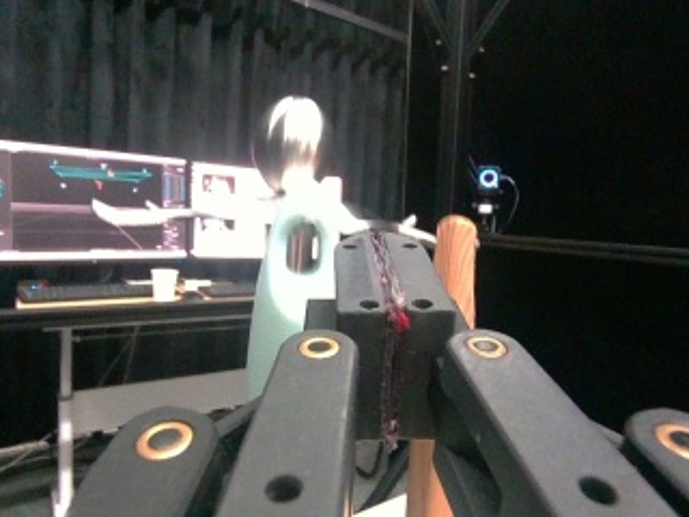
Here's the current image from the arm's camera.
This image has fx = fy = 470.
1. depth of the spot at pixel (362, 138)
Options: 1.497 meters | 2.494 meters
2.494 meters
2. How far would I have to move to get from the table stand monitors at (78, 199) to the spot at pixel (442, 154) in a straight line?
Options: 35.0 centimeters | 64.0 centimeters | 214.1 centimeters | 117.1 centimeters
117.1 centimeters
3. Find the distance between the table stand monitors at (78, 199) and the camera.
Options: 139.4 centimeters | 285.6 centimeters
139.4 centimeters
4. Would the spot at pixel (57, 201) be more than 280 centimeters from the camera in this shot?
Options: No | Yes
No
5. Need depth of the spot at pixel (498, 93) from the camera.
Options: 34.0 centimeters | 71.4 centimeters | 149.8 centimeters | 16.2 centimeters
149.8 centimeters
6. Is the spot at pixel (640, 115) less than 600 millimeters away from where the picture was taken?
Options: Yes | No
No
